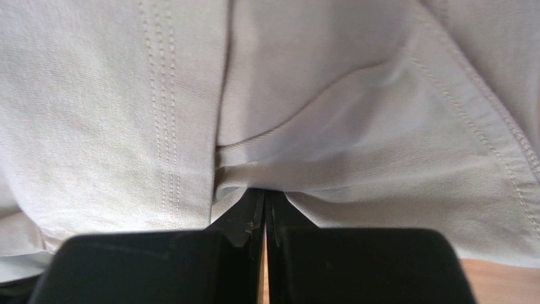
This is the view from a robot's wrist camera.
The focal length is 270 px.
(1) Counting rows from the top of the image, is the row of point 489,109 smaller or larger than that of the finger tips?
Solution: Smaller
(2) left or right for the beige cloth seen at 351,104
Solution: Right
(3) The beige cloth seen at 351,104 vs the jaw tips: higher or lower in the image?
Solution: Higher
